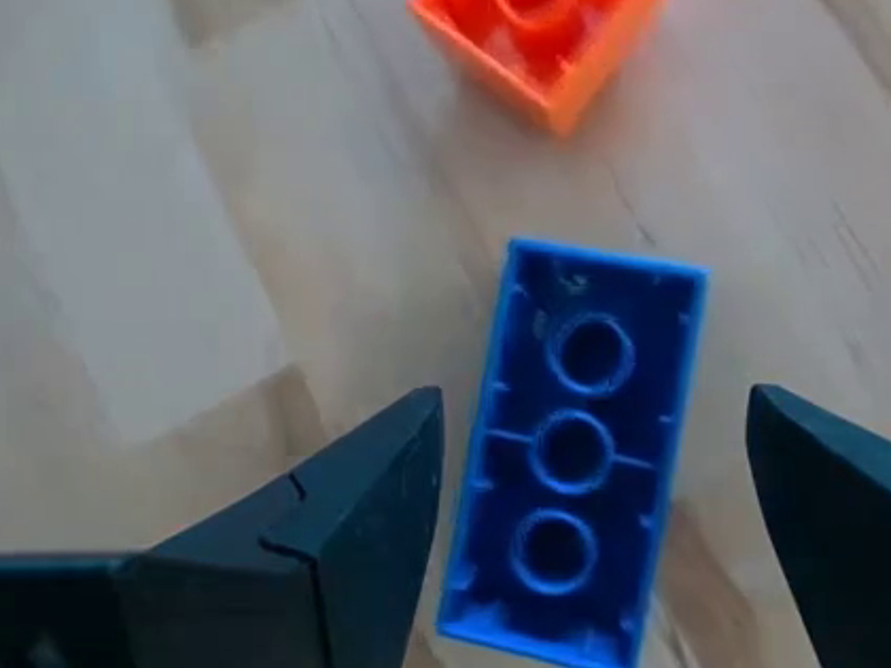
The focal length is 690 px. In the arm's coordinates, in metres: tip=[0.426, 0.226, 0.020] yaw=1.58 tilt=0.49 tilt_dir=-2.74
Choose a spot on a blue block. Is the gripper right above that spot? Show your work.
Blue block: pixel (569, 476)
Going straight down, the gripper lands at: (605, 413)
Error right in the image ≈ -0.005 m
Error up in the image ≈ -0.010 m
Image right, in the arm's axes = (cos(yaw), sin(yaw)) = (cos(1.58), sin(1.58)) = (-0.009, 1.000)
Image up, in the arm's axes = (-sin(yaw), cos(yaw)) = (-1.000, -0.009)
Move = error right × image right + error up × image up = -0.005 × (-0.009, 1.000) + (-0.010) × (-1.000, -0.009) = (0.010, -0.005) m
Target = tip + move = (0.426, 0.226) + (0.010, -0.005) = (0.436, 0.221) m
Length of the move = √(0.010² + (-0.005)²) = 0.011 m
Lined up (within 0.02 m)? 0.011 < 0.02, so yes
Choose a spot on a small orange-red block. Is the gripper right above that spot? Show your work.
Small orange-red block: pixel (535, 5)
Going straight down, the gripper lands at: (605, 413)
Error right in the image ≈ -0.011 m
Error up in the image ≈ 0.069 m
Image right, in the arm's axes = (cos(yaw), sin(yaw)) = (cos(1.58), sin(1.58)) = (-0.009, 1.000)
Image up, in the arm's axes = (-sin(yaw), cos(yaw)) = (-1.000, -0.009)
Move = error right × image right + error up × image up = -0.011 × (-0.009, 1.000) + 0.069 × (-1.000, -0.009) = (-0.069, -0.012) m
Target = tip + move = (0.426, 0.226) + (-0.069, -0.012) = (0.357, 0.214) m
Length of the move = √((-0.069)² + (-0.012)²) = 0.070 m
Lined up (within 0.02 m)? 0.070 ≥ 0.02, so no
